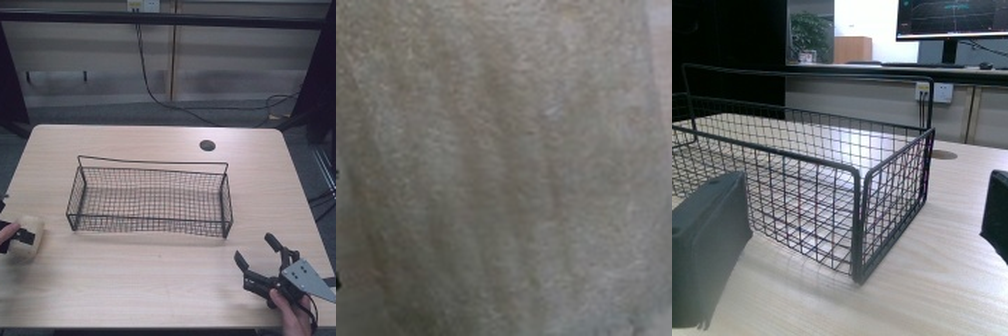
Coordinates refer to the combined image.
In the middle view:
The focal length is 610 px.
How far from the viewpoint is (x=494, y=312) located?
0.326 ft

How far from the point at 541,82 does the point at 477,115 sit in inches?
0.44

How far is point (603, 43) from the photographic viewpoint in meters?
0.100

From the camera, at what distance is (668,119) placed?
0.551 ft

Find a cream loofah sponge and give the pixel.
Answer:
(499, 108)

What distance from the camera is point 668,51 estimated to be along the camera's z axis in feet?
0.549

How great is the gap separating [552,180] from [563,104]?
0.012 meters

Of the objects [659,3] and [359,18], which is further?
[659,3]

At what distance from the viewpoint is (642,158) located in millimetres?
106

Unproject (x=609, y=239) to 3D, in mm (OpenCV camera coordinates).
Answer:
(17, 12, 101)

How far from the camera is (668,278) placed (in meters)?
0.111

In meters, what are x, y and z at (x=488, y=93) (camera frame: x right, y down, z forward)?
(-0.002, -0.011, 0.094)

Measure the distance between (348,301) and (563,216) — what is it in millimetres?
73

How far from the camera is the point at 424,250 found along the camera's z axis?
0.100 metres

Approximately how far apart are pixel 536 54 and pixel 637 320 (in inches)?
1.98

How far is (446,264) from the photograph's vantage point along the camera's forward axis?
99 millimetres

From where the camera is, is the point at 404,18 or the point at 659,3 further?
the point at 659,3

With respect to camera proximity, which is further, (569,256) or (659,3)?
(659,3)
